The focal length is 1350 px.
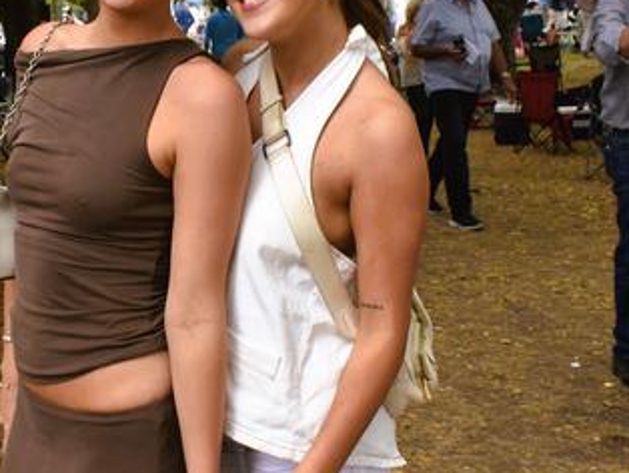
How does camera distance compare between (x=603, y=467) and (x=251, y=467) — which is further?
(x=603, y=467)

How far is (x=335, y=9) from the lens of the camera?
7.37ft

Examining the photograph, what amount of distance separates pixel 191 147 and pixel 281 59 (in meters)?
0.33

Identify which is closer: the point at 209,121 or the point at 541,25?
the point at 209,121

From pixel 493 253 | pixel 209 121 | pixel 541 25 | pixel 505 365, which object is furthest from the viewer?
pixel 541 25

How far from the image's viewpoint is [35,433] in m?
2.20

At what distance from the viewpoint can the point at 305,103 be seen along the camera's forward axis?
2.16 m

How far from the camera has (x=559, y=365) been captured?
22.1 feet

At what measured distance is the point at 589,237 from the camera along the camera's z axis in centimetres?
1037

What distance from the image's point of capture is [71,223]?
2.08m

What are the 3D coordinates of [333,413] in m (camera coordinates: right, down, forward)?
(0.03, 0.28, 2.11)

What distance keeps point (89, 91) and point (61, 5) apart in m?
39.3

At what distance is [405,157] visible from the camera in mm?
2076

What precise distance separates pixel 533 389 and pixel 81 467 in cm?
446

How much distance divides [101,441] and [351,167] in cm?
58

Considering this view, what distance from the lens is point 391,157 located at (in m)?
2.07

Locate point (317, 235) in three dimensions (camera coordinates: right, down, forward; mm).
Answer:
(4, -1, 2118)

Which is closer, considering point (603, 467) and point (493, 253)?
point (603, 467)

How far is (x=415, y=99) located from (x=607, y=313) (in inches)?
161

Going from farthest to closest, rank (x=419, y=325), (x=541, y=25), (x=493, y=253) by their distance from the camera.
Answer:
(x=541, y=25) > (x=493, y=253) > (x=419, y=325)

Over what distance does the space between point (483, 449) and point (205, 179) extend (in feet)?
12.3

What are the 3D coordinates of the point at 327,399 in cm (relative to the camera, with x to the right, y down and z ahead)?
(2, 27, 220)

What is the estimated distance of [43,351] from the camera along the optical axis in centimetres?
215
